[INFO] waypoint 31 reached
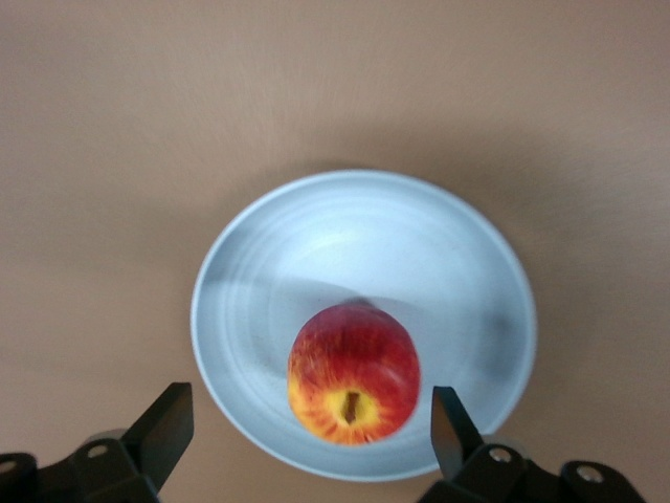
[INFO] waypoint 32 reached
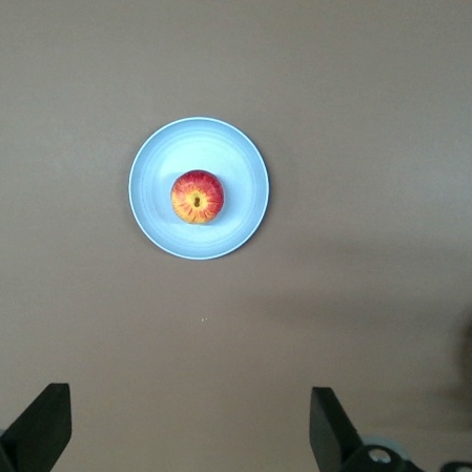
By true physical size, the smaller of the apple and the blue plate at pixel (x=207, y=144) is the apple.
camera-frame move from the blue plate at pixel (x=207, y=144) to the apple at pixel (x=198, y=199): 1.2 centimeters to the left, 8.3 centimeters down and 4.0 centimeters back
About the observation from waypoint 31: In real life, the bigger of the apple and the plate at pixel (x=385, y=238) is the plate.
